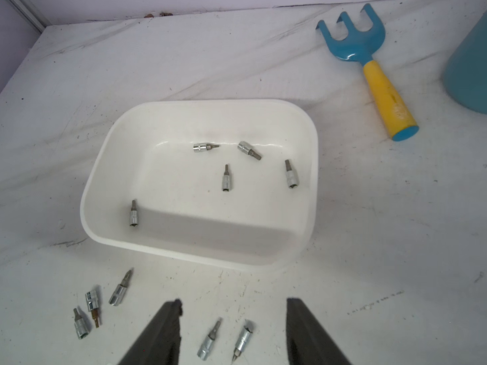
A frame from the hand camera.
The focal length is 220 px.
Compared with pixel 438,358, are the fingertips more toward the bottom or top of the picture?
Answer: top
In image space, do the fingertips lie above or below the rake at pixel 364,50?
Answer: below
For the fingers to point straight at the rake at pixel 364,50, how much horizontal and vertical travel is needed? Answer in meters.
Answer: 0.171 to the right, 0.102 up
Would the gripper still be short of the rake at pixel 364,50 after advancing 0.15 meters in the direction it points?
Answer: yep
